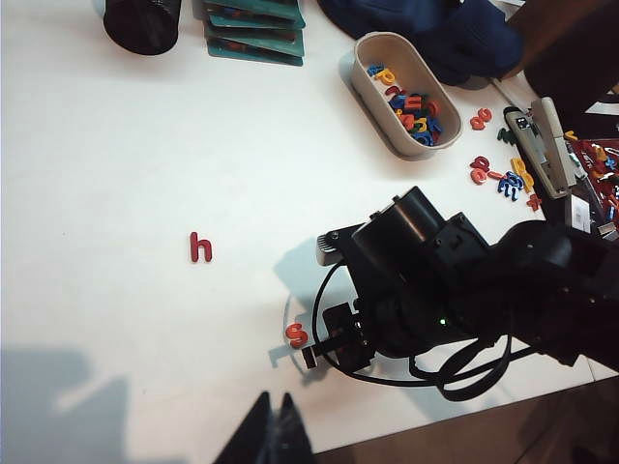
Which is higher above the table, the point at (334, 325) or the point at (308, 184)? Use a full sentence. Of the point at (334, 325) and the point at (308, 184), the point at (334, 325) is higher.
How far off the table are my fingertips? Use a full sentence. The tool tip's height over the table is 13.7 inches.
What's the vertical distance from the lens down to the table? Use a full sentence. The camera is 17.6 inches above the table.
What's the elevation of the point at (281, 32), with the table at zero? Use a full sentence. Measured up from the table, the point at (281, 32) is at 0.6 inches.
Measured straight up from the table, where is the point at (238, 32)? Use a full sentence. Relative to the table, the height of the point at (238, 32) is 0.6 inches.
